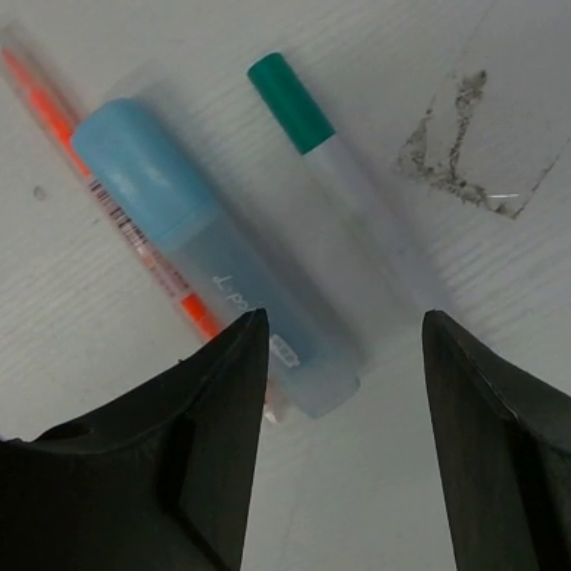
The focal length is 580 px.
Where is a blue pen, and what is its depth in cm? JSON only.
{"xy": [122, 143], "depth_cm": 16.7}
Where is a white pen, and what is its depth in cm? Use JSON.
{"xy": [364, 211], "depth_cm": 18.4}
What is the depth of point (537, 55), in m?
0.18
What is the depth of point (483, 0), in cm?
17.3
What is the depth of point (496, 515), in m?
0.08
